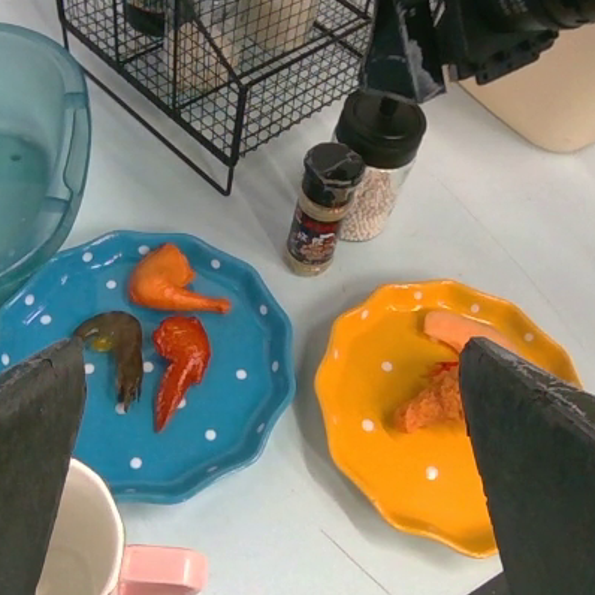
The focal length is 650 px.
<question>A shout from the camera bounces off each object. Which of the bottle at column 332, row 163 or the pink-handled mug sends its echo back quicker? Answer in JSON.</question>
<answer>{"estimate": "the pink-handled mug"}</answer>
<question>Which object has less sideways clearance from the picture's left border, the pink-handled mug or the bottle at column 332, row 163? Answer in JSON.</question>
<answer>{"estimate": "the pink-handled mug"}</answer>
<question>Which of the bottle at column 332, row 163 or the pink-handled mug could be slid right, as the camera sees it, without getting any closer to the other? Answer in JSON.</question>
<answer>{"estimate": "the bottle"}</answer>
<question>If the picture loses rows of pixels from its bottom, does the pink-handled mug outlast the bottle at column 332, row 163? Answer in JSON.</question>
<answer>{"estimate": "no"}</answer>
